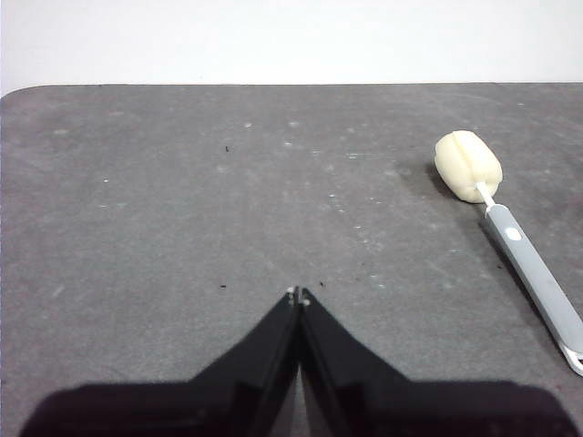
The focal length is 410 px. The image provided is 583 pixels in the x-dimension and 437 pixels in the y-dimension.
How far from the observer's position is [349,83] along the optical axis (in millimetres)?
765

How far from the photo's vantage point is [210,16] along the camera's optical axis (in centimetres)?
67.4

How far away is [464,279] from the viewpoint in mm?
320

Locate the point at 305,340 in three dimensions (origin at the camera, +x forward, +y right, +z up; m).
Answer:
(0.105, 0.002, -0.031)

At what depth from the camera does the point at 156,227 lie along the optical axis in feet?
1.193

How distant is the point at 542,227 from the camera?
0.389m

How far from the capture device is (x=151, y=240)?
1.138 feet

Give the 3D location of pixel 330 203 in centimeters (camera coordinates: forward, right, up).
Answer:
(40.9, 3.2, 1.6)

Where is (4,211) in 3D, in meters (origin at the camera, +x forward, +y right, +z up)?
(0.377, -0.267, 0.007)

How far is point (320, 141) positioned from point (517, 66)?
498mm

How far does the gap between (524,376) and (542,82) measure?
758 mm

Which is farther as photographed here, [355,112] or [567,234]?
[355,112]

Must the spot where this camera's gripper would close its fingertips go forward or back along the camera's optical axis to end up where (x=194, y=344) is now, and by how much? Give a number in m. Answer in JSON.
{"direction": "forward", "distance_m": 0.126}

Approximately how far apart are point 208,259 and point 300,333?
22.8 centimetres

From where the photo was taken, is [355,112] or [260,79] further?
[260,79]

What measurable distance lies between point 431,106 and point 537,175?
0.243 meters

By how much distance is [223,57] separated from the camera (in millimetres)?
712

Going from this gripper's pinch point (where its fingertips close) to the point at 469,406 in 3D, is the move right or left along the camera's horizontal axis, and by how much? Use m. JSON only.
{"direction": "right", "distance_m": 0.022}

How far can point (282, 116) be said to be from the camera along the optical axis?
0.615 meters

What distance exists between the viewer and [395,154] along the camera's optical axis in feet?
1.697

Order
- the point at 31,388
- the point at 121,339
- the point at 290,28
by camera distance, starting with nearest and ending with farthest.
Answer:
the point at 31,388 → the point at 121,339 → the point at 290,28

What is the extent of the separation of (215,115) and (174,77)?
0.563 feet

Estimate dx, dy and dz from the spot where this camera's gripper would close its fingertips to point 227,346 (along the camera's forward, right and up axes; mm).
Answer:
(126, -44, -53)

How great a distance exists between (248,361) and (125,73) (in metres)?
0.733

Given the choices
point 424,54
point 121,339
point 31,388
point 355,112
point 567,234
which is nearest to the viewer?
point 31,388

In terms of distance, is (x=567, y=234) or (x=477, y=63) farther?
(x=477, y=63)

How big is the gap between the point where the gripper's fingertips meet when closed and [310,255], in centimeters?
20.6
